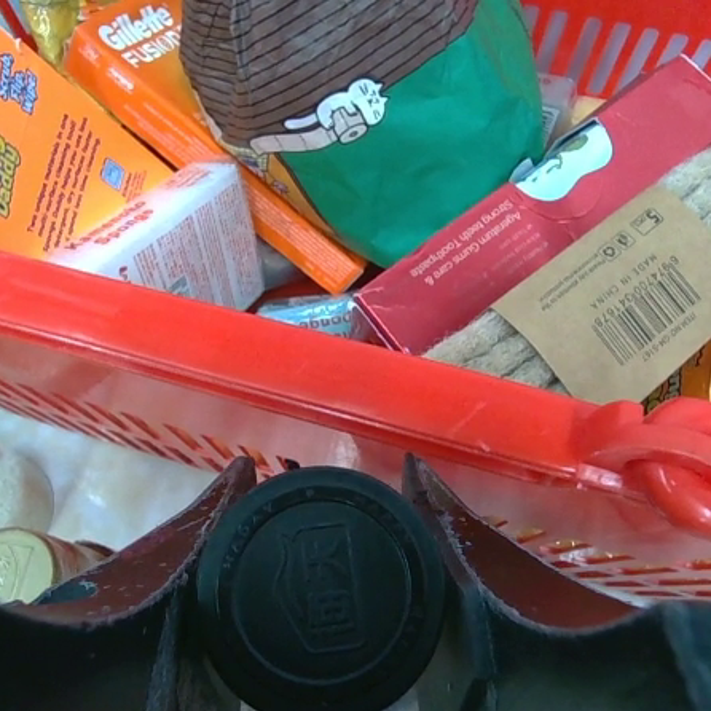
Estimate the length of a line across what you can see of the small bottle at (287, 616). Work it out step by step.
Physical size ~ 1.3 cm
Opposite edges: (200, 616), (442, 616)
Apparent size = 442 - 200 = 242 px
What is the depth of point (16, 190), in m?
0.22
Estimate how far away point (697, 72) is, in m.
0.27
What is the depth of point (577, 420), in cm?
9.9
